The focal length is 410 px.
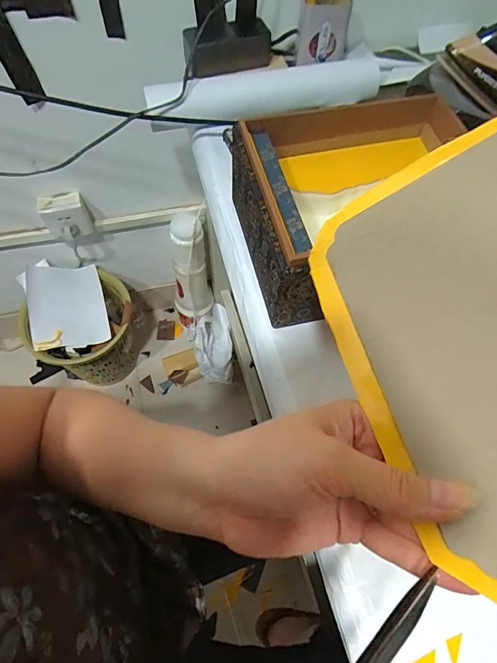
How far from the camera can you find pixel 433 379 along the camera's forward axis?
0.651 feet

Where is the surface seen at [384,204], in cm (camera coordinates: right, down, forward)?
(8.2, -7.6, 24.4)

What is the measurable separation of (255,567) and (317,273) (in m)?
0.92

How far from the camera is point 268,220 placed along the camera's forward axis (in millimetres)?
394

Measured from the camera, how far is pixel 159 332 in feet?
4.17

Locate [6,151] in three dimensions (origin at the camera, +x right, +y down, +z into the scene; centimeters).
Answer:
(-43.0, -32.0, 72.2)

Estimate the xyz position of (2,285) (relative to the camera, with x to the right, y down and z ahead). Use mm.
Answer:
(-644, -121, 1061)

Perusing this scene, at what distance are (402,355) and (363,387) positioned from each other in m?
0.03

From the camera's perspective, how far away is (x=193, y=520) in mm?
216

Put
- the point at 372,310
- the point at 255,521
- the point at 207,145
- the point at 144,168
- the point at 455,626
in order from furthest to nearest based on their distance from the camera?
the point at 144,168 → the point at 207,145 → the point at 455,626 → the point at 372,310 → the point at 255,521

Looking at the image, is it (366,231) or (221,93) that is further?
(221,93)

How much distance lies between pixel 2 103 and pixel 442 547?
0.73m

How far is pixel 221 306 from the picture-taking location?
44.78 inches

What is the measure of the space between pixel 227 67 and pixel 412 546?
68.0 cm

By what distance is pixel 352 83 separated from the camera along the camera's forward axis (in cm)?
61.9

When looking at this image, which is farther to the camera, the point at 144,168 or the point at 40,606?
the point at 144,168

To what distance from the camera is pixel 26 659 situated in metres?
0.22

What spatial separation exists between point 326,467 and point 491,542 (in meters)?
0.07

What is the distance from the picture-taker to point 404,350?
0.21 metres

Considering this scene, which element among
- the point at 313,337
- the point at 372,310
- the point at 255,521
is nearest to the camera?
the point at 255,521

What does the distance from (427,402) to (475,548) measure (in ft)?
0.21

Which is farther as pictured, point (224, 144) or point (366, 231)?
point (224, 144)

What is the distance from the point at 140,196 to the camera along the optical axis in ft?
3.21
